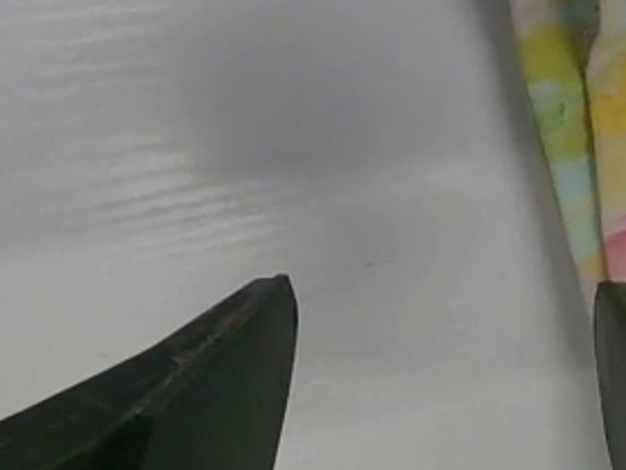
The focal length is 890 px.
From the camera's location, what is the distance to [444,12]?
0.561 feet

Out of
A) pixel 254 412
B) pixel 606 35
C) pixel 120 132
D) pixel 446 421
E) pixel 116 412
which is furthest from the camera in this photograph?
pixel 446 421

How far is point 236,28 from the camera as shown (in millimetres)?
173

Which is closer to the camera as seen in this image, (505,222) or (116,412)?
(116,412)

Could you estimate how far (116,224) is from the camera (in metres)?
0.192

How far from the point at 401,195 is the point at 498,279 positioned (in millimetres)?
31

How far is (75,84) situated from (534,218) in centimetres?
9.8

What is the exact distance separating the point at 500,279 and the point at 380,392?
0.040 m

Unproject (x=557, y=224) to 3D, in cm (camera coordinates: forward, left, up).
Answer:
(19.2, -5.4, 0.2)

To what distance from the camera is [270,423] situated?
139 millimetres

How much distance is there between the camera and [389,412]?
0.706 feet

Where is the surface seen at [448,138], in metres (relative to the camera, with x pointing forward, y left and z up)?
(0.183, -0.028, 0.020)

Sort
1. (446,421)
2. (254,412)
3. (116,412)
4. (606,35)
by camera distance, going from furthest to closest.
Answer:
1. (446,421)
2. (606,35)
3. (254,412)
4. (116,412)

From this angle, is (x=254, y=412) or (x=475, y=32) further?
(x=475, y=32)

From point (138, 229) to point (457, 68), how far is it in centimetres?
7.4

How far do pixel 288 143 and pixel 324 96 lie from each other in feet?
0.041

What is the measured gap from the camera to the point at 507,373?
21.0cm

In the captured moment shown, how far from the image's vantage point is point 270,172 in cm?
18.7

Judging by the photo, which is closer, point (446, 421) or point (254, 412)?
point (254, 412)

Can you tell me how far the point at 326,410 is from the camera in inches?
8.45

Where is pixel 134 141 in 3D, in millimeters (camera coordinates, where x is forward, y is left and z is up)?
(184, 35, 19)

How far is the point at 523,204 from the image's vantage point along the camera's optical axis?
0.623 ft

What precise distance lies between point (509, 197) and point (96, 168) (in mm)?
85
